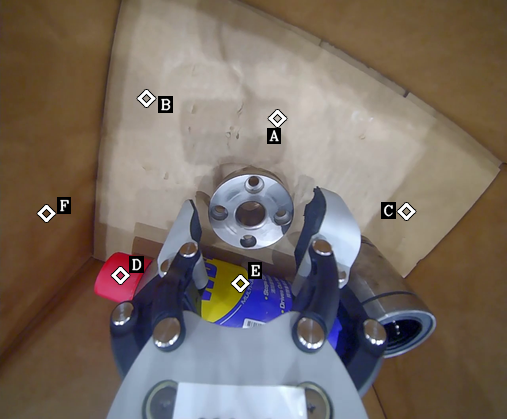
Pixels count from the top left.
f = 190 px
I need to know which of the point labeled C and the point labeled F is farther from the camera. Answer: The point labeled C sits farther back.
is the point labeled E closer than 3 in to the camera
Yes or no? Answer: no
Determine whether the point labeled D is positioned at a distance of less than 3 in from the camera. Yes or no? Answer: no
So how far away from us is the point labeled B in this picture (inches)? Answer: Roughly 4.5 in from the viewpoint.
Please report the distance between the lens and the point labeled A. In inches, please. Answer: About 4.6 in.
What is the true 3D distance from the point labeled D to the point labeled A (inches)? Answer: approx 5.7 in
